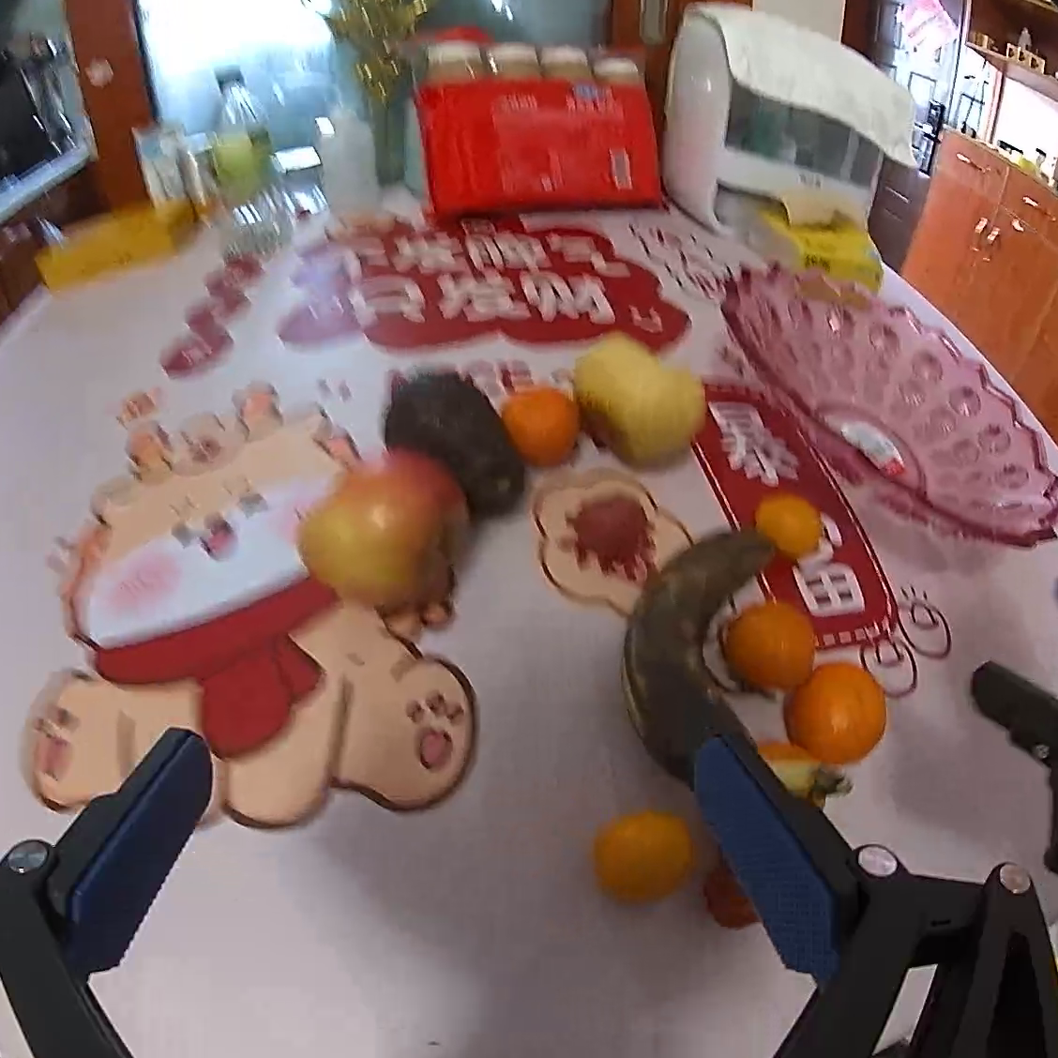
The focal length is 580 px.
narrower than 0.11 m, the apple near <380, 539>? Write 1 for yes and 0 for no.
1
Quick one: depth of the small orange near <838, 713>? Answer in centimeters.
The small orange near <838, 713> appears at a camera distance of 18.2 cm.
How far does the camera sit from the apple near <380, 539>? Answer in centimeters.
The apple near <380, 539> sits 20.8 cm from the camera.
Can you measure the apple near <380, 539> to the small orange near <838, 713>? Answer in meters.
The apple near <380, 539> and the small orange near <838, 713> are 0.190 m apart.
